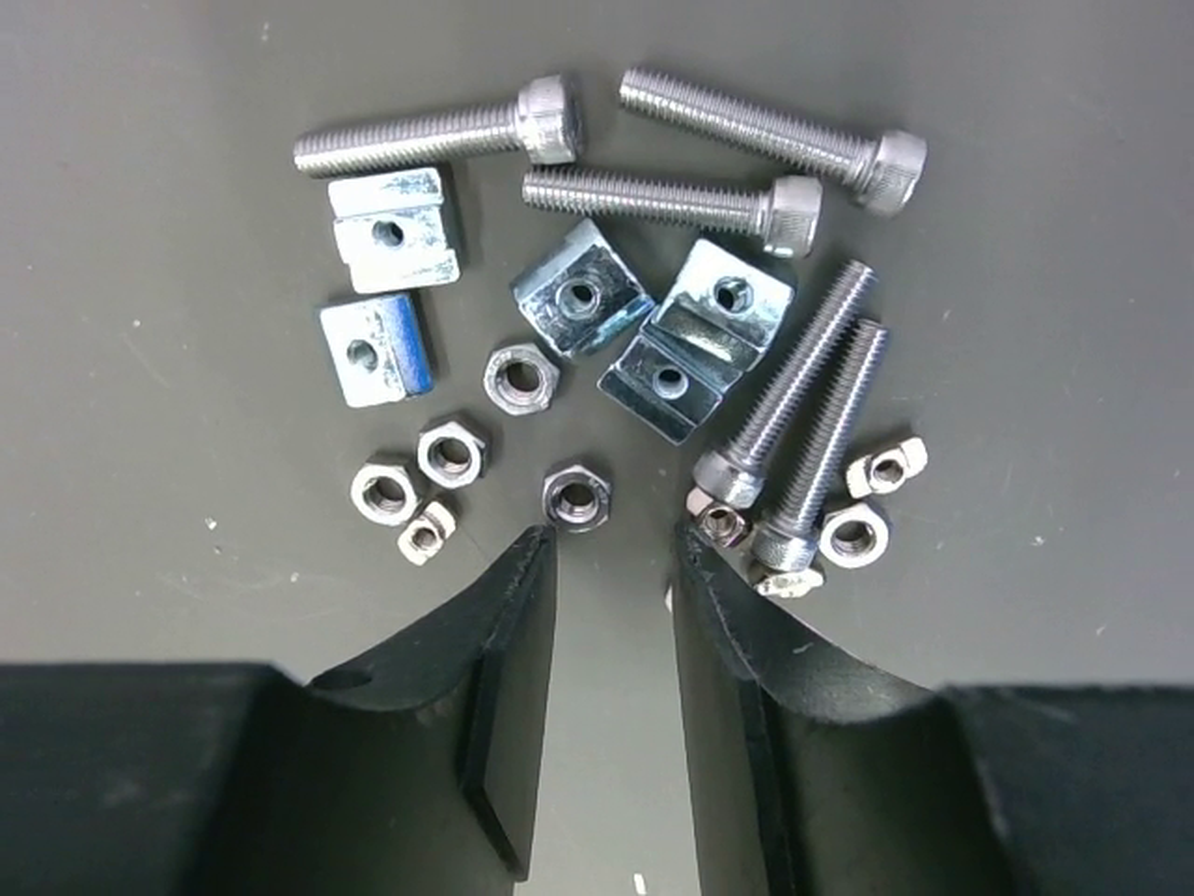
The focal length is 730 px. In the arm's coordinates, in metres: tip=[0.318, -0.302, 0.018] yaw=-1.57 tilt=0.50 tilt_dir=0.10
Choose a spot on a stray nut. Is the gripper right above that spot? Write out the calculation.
Stray nut: pixel (433, 527)
Where the gripper would land: (612, 536)
Error right in the image ≈ -0.037 m
Error up in the image ≈ 0.003 m
Image right, in the arm's axes = (cos(yaw), sin(yaw)) = (cos(-1.57), sin(-1.57)) = (0.001, -1.000)
Image up, in the arm's axes = (-sin(yaw), cos(yaw)) = (1.000, 0.001)
Move = error right * image right + error up * image up = -0.037 * (0.001, -1.000) + 0.003 * (1.000, 0.001) = (0.003, 0.037) m
Target = tip + move = (0.318, -0.302) + (0.003, 0.037) = (0.321, -0.265) m
Length of the move = sqrt(0.003^2 + 0.037^2) = 0.037 m
Lined up (within 0.02 m)? 0.037 >= 0.02, so no
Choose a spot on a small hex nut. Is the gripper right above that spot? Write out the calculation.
Small hex nut: pixel (579, 495)
Where the gripper would land: (612, 536)
Error right in the image ≈ -0.007 m
Error up in the image ≈ 0.009 m
Image right, in the arm's axes = (cos(yaw), sin(yaw)) = (cos(-1.57), sin(-1.57)) = (0.001, -1.000)
Image up, in the arm's axes = (-sin(yaw), cos(yaw)) = (1.000, 0.001)
Move = error right * image right + error up * image up = -0.007 * (0.001, -1.000) + 0.009 * (1.000, 0.001) = (0.009, 0.007) m
Target = tip + move = (0.318, -0.302) + (0.009, 0.007) = (0.327, -0.295) m
Length of the move = sqrt(0.009^2 + 0.007^2) = 0.011 m
Lined up (within 0.02 m)? 0.011 < 0.02, so yes
